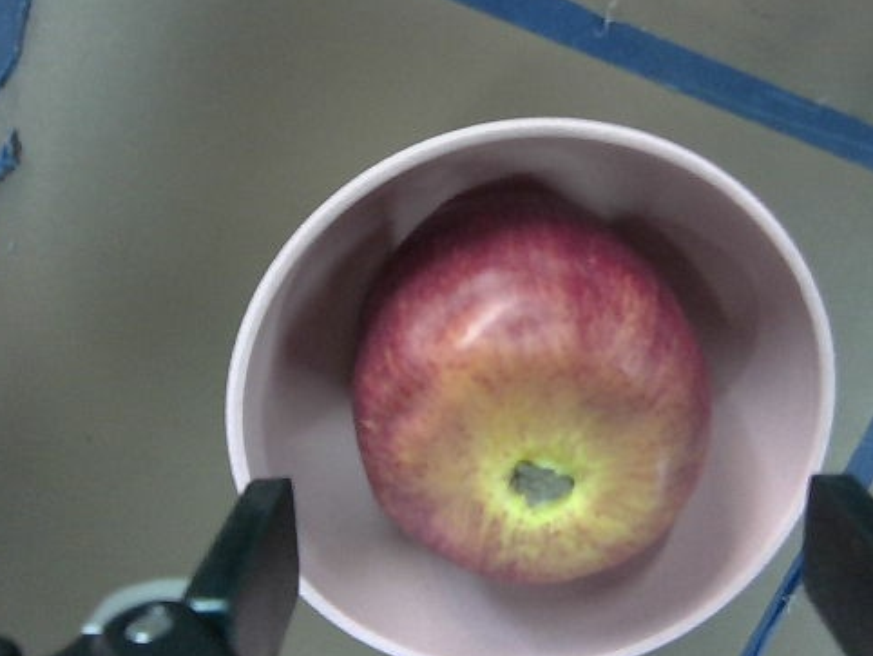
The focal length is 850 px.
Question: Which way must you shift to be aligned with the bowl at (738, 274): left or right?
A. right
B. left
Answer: A. right

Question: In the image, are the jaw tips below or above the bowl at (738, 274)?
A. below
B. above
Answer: A. below

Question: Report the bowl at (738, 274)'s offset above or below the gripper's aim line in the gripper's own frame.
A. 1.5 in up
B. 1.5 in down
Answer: A. 1.5 in up

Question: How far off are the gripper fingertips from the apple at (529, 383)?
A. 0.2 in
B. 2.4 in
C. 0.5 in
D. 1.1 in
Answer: D. 1.1 in

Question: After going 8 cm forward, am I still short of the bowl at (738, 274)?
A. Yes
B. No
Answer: B. No

